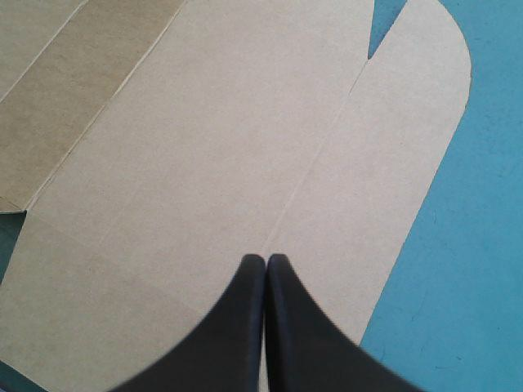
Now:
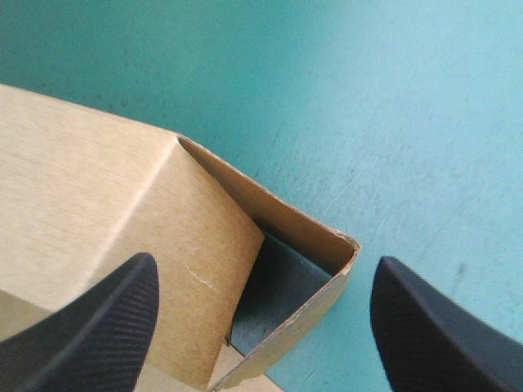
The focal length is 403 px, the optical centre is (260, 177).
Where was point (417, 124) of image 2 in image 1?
out of view
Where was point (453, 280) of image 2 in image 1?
[439, 105]
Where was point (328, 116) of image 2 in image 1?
out of view
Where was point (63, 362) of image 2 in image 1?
on the gripper
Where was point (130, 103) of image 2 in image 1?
out of view
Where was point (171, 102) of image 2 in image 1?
out of view
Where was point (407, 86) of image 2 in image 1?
out of view
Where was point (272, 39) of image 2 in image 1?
out of view
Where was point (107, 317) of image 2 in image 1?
on the gripper
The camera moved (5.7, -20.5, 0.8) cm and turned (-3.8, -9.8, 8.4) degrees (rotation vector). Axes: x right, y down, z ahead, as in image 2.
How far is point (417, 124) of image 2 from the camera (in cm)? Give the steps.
In image 1: out of view, so can't triangulate
Depth by eye: about 36.5 cm
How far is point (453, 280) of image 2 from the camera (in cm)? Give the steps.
In image 1: (439, 105)
Lens distortion: small
With the camera's turn undone = (439, 105) rotated by (3.8, 9.8, -8.4) degrees = (517, 35)
Shift in y = 35 - 280 = -245 px
Pixels from centre = 35 - 177 = -142 px
Depth = (focal length * move down - pixels from centre * move ahead) / shift = (403 * (-20.5) - (-142) * 0.8) / (-245) = (-8261.5 - (-113.6)) / (-245) = -8147.9 / (-245) = 33.3 cm
